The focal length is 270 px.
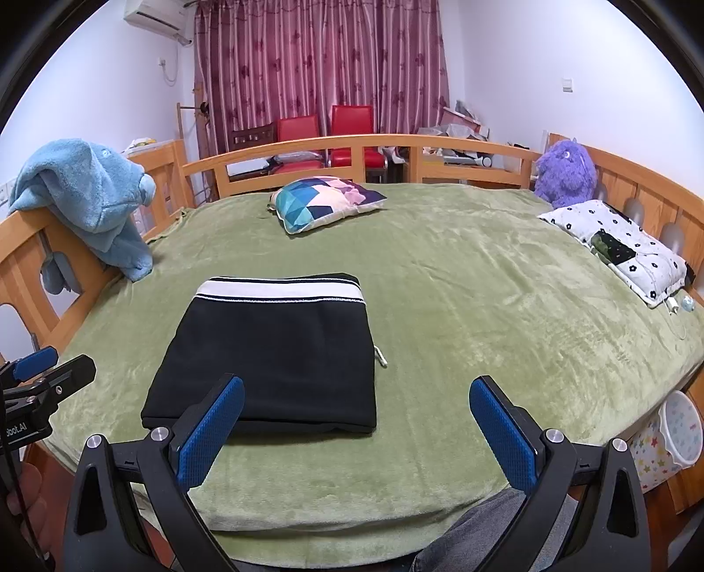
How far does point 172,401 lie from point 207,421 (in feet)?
0.957

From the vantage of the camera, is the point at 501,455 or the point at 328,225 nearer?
the point at 501,455

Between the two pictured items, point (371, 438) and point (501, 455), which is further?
point (371, 438)

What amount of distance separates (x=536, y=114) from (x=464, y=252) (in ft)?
4.897

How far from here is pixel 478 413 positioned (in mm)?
103

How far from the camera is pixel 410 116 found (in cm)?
213.7

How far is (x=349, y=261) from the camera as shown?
2.109 feet

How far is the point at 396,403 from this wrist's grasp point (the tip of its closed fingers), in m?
0.233

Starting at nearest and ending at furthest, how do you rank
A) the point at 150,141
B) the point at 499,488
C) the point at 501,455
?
the point at 501,455, the point at 499,488, the point at 150,141

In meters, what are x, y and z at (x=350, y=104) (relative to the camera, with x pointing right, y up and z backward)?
(-0.061, 1.765, -1.993)

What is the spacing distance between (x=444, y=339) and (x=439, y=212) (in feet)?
2.099

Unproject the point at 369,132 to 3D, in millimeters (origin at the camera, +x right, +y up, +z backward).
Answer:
(106, 1444, -2035)

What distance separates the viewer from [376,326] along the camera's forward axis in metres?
0.457

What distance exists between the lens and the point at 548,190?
1072mm

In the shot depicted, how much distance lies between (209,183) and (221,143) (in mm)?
452

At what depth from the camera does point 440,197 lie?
3.456ft

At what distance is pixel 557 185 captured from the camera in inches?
38.78

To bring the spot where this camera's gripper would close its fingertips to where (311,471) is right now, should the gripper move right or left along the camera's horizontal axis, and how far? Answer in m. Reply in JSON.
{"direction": "left", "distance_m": 0.054}

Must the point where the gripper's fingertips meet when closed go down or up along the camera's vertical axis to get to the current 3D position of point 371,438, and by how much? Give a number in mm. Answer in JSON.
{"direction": "down", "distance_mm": 131}

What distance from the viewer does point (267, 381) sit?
0.318 metres

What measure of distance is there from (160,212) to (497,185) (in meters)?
1.685

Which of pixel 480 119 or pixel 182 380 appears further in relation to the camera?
pixel 480 119

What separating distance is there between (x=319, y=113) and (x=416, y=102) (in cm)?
93.5

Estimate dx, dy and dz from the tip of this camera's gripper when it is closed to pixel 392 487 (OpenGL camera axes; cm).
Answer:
(3.7, -17.0, -11.5)

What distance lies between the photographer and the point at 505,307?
0.479 metres

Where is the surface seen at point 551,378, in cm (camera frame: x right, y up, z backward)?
(30.2, -12.3, -33.1)

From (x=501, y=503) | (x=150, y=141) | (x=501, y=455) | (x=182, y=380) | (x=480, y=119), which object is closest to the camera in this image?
(x=501, y=455)
